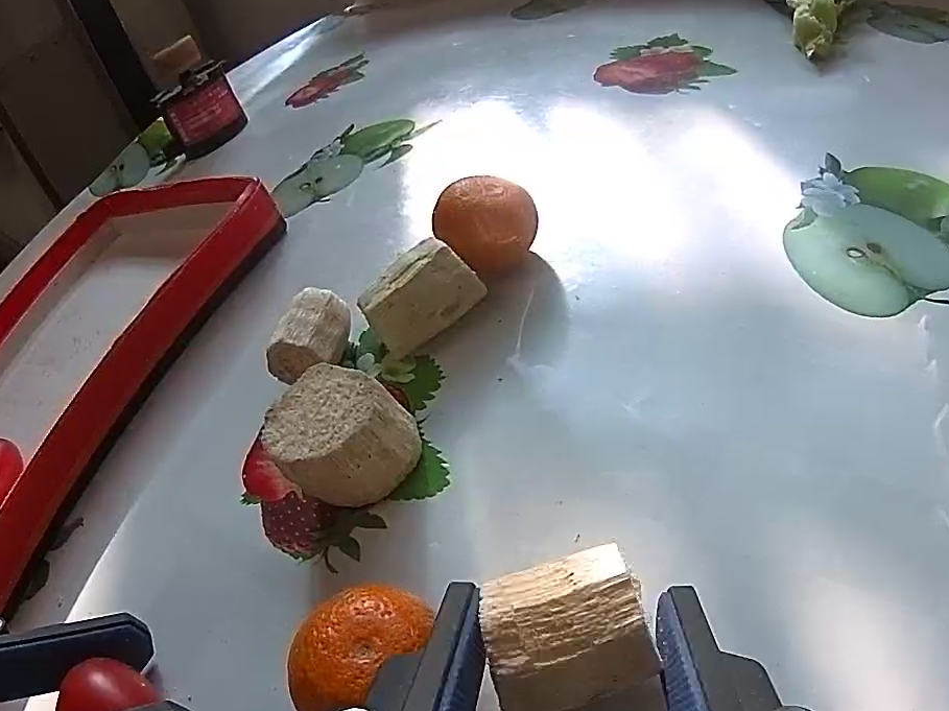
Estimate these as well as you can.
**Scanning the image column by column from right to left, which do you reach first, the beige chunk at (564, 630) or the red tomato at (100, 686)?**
the beige chunk

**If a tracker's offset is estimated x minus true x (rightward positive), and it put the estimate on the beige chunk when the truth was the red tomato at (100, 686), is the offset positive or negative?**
positive

